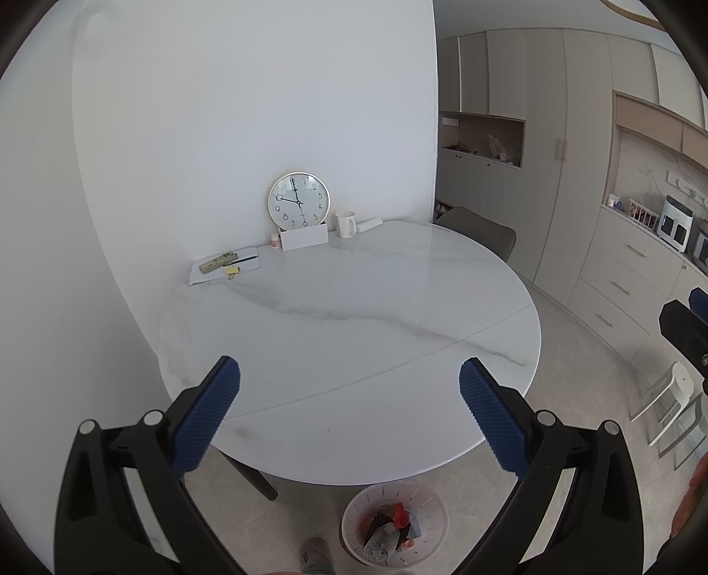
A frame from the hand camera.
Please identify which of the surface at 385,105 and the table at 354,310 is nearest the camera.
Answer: table at 354,310
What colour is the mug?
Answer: The mug is white.
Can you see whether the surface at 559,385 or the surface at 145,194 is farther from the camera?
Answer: surface at 559,385
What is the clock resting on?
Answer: A round, marble-patterned table
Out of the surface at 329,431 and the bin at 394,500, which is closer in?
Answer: surface at 329,431
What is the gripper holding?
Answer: Nothing
